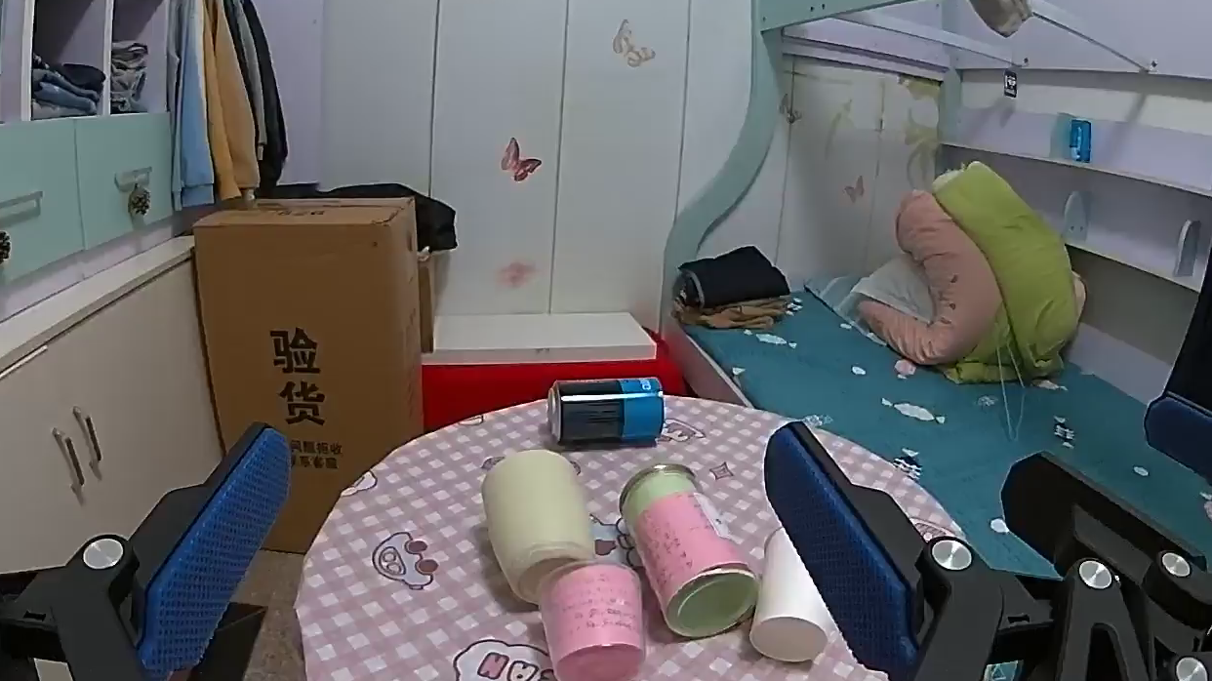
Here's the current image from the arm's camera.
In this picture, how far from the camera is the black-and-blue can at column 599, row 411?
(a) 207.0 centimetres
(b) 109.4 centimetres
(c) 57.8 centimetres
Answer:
c
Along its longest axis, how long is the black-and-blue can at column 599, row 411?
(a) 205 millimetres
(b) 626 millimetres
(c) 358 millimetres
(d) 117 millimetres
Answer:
d
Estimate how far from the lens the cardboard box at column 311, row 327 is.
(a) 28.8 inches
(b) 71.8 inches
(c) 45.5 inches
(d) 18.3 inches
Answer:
c
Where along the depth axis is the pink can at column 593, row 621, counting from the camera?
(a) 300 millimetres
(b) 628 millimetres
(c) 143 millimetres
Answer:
a
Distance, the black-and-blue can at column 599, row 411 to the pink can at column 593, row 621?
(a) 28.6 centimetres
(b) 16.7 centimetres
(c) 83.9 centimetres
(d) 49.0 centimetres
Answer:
a
